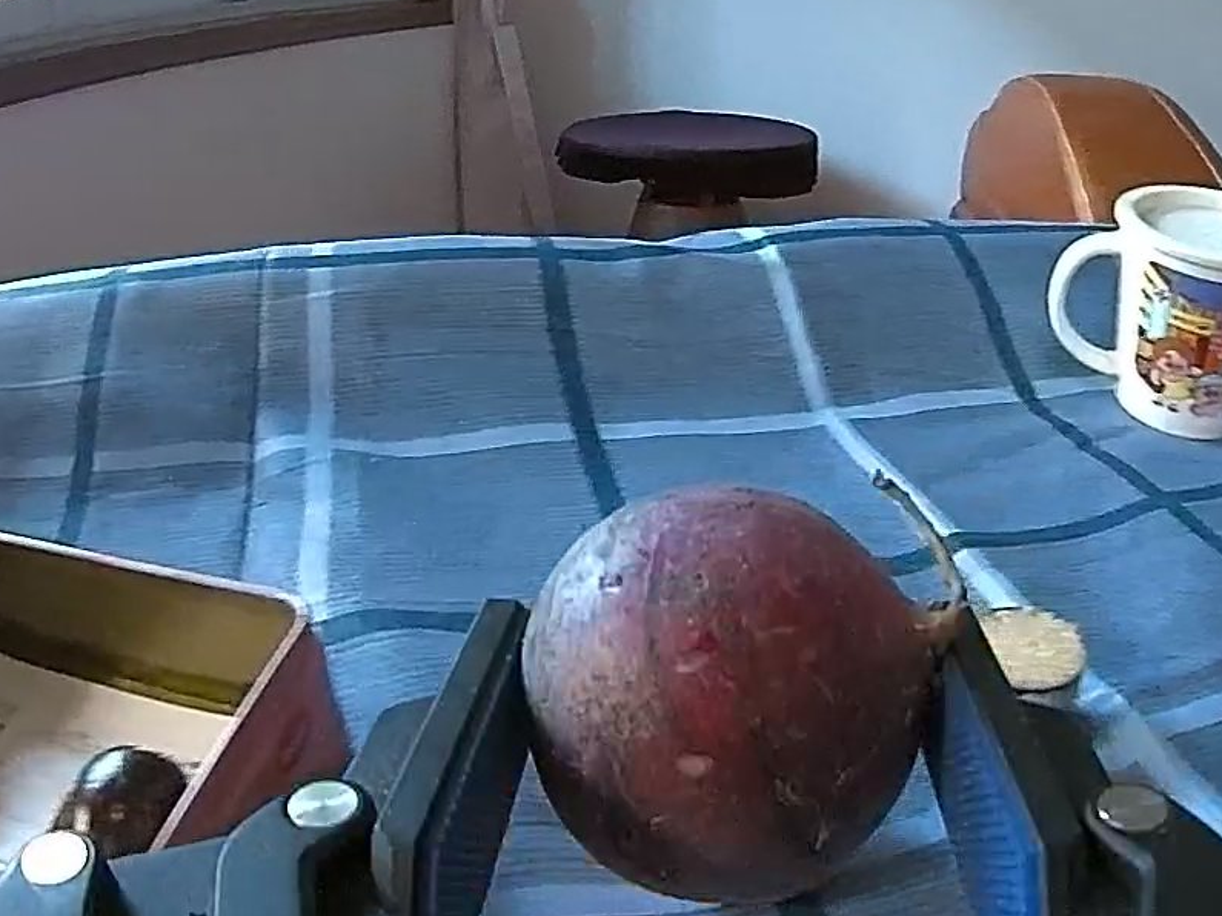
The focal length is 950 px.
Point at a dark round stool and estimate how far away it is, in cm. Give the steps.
Position in the image: (686, 159)
Edge pixels: (575, 179), (818, 164)
Size in the image = √((818 − 575)² + (179 − 164)²) = 243 px
Actual size ≈ 55.1 cm
Distance from the camera = focal length × actual size ÷ size in the image = 950 × 55.1 ÷ 243 = 215.4 cm
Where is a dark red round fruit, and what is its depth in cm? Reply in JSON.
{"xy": [730, 689], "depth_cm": 9.0}
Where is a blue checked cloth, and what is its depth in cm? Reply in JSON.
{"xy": [403, 377], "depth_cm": 37.3}
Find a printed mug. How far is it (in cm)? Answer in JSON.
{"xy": [1187, 312], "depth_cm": 37.6}
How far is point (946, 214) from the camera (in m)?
2.521
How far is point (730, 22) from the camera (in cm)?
244.8
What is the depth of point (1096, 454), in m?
0.385
